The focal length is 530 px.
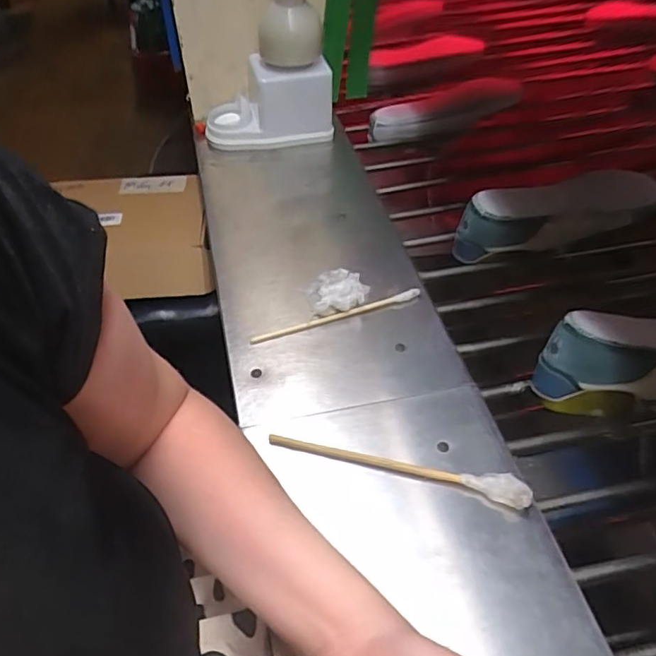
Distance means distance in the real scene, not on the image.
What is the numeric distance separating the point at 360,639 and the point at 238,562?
0.085m

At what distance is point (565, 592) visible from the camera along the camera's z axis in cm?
41.0

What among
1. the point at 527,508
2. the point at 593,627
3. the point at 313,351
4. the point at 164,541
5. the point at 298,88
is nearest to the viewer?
the point at 164,541

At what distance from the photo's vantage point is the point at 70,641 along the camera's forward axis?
0.170 metres

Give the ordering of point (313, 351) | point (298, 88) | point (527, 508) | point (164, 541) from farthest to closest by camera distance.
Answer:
point (298, 88) → point (313, 351) → point (527, 508) → point (164, 541)

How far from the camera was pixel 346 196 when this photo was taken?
2.518 ft

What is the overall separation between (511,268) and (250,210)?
36.4 centimetres

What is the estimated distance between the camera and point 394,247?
2.255 feet

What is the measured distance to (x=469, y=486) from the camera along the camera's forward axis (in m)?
0.457

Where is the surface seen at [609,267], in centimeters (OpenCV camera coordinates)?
(39.3, -8.3, 78.0)

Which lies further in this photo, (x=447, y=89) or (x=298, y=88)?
(x=447, y=89)

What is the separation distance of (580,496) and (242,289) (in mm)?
406

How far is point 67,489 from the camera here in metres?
0.192

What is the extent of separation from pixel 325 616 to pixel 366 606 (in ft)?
0.078

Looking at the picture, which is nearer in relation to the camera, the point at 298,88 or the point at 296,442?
the point at 296,442

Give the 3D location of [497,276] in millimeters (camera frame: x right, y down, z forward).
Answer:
(229, -69, 746)

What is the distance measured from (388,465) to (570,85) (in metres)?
0.897

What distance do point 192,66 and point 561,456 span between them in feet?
2.400

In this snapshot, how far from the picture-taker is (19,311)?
0.188 m

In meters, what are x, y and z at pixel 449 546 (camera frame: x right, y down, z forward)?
(0.098, 0.178, 0.431)

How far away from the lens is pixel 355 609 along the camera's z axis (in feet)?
0.955

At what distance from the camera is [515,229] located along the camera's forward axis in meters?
0.677

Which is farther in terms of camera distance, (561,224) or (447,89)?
(447,89)
